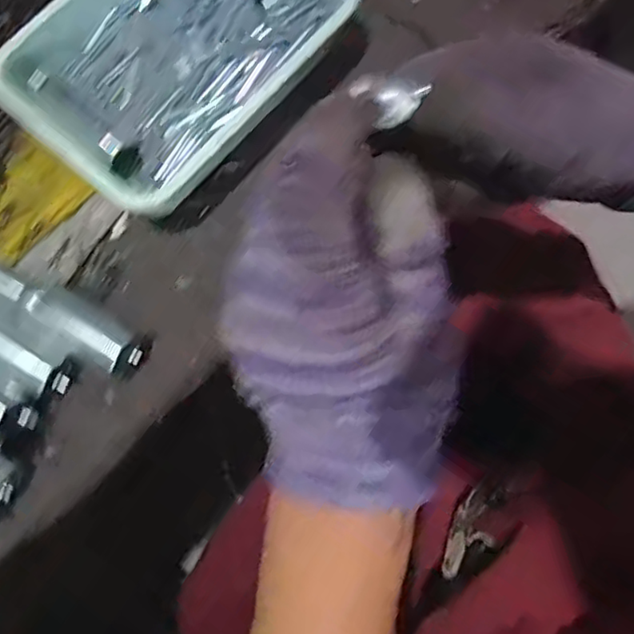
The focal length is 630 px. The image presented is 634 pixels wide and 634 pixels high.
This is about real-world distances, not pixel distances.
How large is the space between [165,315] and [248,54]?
0.154 metres

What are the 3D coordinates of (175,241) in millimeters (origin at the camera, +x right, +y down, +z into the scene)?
(-79, -42, 341)

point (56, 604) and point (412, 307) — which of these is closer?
point (412, 307)

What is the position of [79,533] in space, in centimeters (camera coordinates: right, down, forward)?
(-20.6, 18.4, 54.8)

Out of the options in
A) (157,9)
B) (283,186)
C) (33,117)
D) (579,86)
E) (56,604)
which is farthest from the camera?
(56,604)

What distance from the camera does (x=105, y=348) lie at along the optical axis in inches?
11.83

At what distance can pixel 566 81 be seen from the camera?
23.9 centimetres

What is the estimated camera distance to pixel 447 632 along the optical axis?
0.284 m

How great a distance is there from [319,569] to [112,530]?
1.153 ft

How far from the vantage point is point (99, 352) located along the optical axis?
300 millimetres

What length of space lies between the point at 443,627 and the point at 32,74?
1.069 ft

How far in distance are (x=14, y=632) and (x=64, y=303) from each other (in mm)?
316

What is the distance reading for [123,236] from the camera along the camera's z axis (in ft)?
1.085

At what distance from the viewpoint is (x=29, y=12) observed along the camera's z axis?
32.6cm

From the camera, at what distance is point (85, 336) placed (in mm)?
301

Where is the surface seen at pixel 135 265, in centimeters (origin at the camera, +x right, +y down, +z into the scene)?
(-9.8, -2.9, 33.1)

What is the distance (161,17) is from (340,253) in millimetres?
249

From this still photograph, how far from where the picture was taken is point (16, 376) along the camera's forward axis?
29.6 centimetres

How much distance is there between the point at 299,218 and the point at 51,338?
0.185m

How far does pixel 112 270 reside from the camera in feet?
1.068

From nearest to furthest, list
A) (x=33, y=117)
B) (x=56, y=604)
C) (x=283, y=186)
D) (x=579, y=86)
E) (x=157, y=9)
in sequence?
(x=283, y=186), (x=579, y=86), (x=33, y=117), (x=157, y=9), (x=56, y=604)

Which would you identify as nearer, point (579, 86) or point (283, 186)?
point (283, 186)

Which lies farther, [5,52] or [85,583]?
[85,583]
